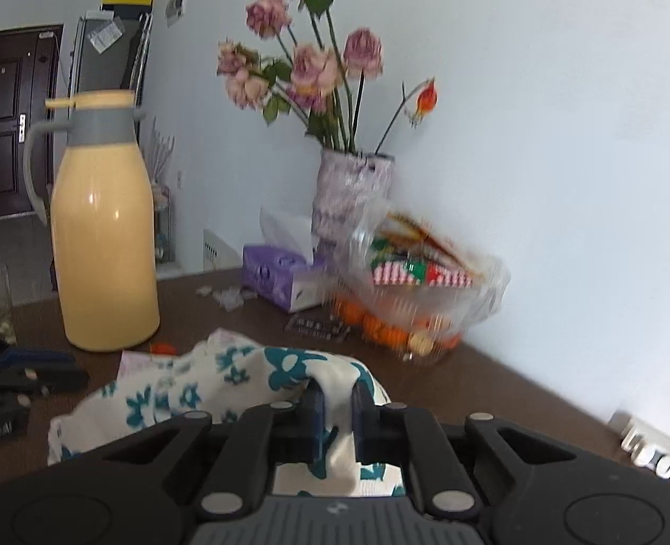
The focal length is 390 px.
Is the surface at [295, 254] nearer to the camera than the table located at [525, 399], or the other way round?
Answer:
The nearer one is the table located at [525, 399].
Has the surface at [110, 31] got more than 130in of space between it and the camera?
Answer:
No.
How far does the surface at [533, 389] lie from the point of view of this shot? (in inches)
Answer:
18in or so.
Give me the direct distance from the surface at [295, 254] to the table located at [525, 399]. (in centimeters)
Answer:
Just about 40cm.
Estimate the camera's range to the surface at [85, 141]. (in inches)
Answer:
The camera is 14in from the surface at [85, 141].
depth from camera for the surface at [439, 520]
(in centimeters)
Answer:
5cm or so.
